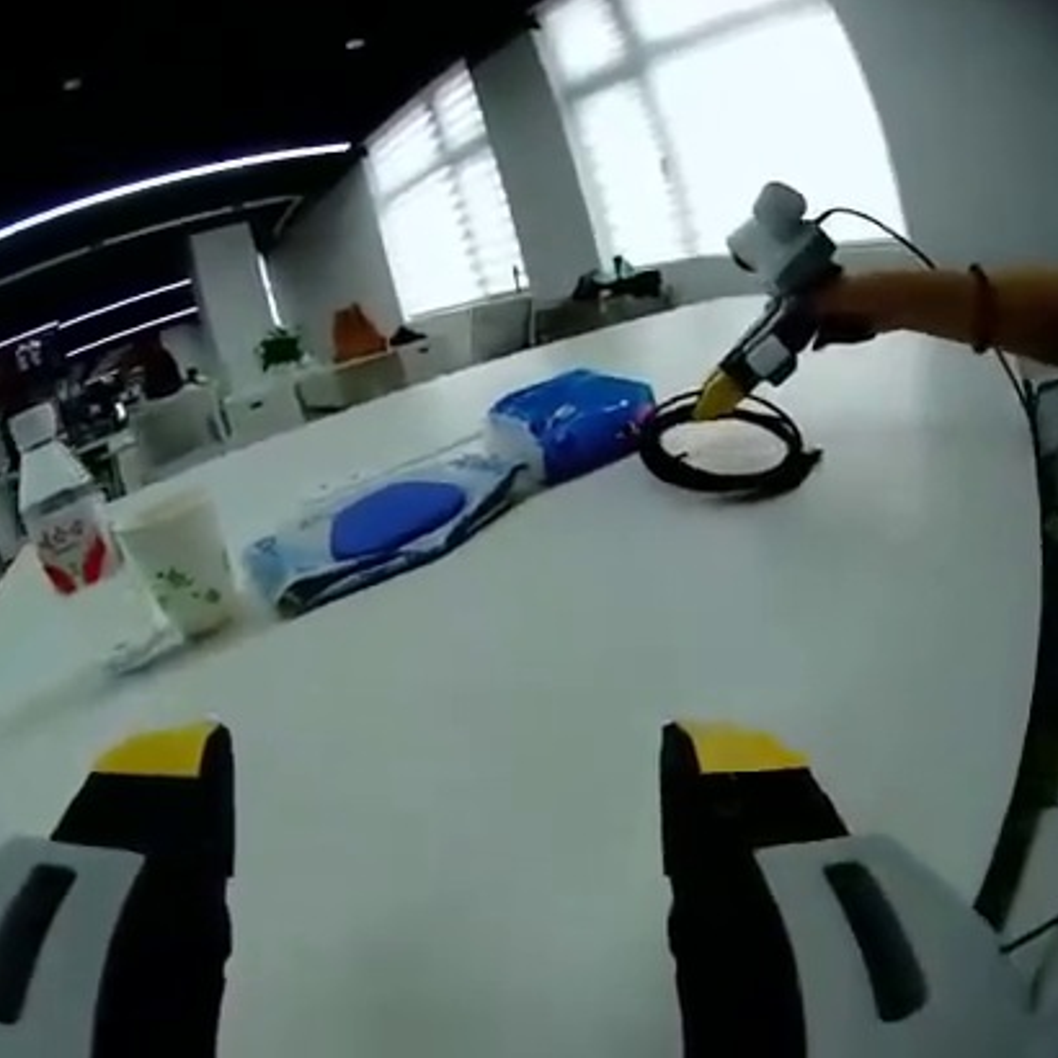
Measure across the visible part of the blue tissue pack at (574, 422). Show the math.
Actual span: about 15.5 cm
Endpoints: (493, 453), (652, 393)
Span in the image = sqrt((652 - 493)^2 + (453 - 393)^2) = 170 px
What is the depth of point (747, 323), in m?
1.039
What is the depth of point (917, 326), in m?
0.303
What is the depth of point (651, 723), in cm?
18.1
